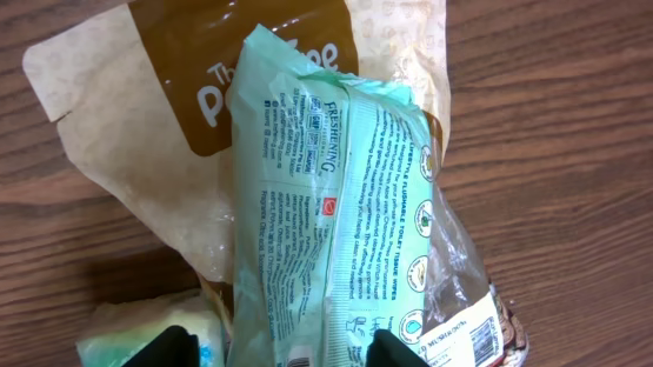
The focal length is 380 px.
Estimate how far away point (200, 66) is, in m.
0.127
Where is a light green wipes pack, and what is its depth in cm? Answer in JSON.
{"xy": [332, 139], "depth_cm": 10.8}
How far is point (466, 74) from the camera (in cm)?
17.2
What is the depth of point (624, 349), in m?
0.229
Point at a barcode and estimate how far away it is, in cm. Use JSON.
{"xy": [484, 334], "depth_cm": 16.5}
